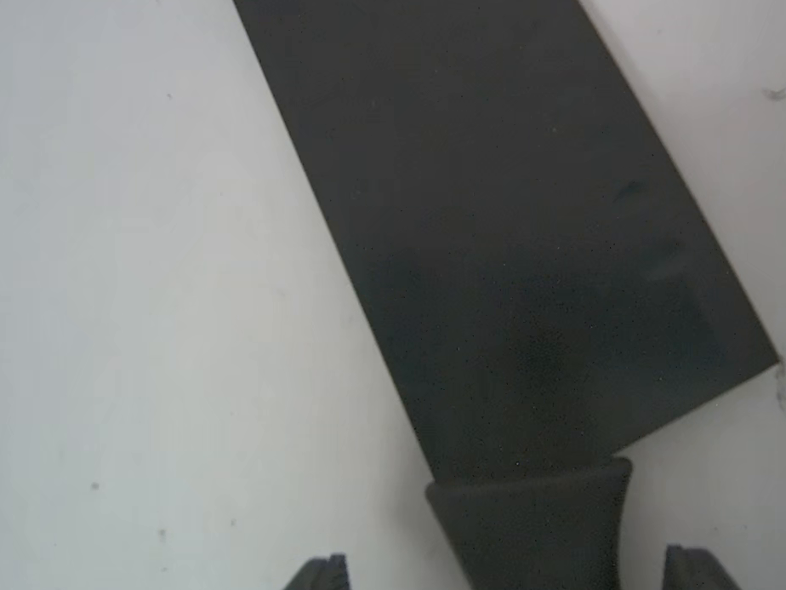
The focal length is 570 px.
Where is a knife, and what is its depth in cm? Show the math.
Pixel: (445, 114)
Opposite edges: (342, 258), (655, 133)
Size in pixels = √((655 - 342)² + (258 - 133)²) = 337 px
True size ≈ 7.0 cm
Distance = focal length · true size / size in pixels = 570 · 7.0 / 337 = 11.8 cm
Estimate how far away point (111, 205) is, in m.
0.135
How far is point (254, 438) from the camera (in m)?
0.122
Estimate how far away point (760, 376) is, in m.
0.108
